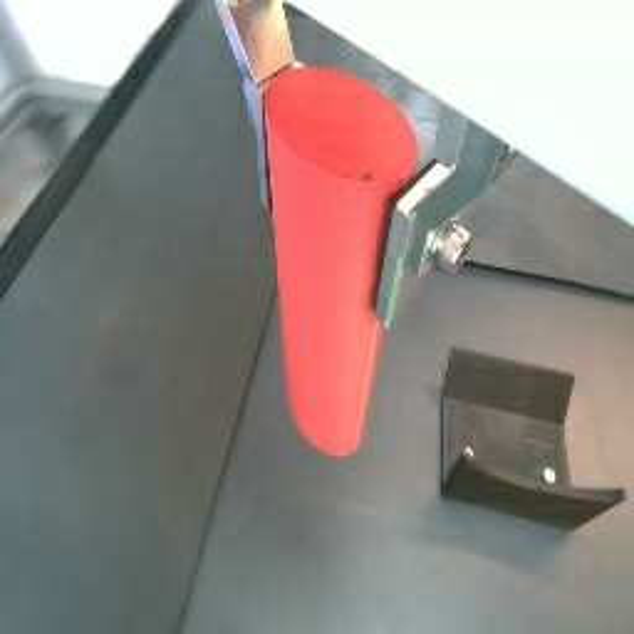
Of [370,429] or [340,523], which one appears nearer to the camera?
[340,523]

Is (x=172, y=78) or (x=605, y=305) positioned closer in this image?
(x=172, y=78)

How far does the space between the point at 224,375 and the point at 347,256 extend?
28.2 cm

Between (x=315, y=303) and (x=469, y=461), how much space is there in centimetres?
21.5

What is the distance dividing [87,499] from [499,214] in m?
0.481

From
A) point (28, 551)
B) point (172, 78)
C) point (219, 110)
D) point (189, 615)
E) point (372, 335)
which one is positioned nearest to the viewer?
point (372, 335)

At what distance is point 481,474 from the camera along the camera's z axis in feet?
1.046

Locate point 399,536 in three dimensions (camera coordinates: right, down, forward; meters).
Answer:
(0.083, 0.149, 0.354)

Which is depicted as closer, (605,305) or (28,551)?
(28,551)

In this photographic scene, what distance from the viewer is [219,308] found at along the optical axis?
408 mm

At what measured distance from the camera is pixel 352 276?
14.8 cm

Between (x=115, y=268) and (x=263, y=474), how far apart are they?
0.651 feet

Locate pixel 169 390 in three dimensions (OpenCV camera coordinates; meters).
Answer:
(-0.127, 0.048, 0.351)

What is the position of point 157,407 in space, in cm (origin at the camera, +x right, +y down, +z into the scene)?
(-13.4, 5.8, 34.0)

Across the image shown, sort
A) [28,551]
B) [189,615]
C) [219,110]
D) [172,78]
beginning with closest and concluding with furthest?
[28,551] → [189,615] → [172,78] → [219,110]

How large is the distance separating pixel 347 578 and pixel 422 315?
0.773ft

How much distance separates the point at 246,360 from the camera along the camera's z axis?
1.384 feet

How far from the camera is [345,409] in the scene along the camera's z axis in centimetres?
20.5

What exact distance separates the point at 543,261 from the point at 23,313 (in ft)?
1.743

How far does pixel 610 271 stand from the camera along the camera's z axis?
1.503 ft

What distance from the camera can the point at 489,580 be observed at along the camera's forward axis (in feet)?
1.105

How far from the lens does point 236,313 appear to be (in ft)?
1.392

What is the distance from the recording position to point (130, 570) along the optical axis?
0.301 m
